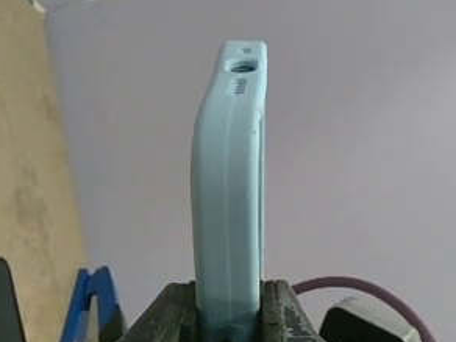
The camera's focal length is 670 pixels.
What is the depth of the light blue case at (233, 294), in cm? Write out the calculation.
Actual size ~ 1.0 cm
Edge pixels: (197, 293), (258, 295)
Size in pixels = sqrt((258 - 197)**2 + (295 - 293)**2) = 61 px
Depth = focal length * actual size / size in pixels = 670 * 1.0 / 61 = 11.0 cm
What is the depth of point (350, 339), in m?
0.310
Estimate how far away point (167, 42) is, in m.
0.886
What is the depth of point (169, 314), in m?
0.116
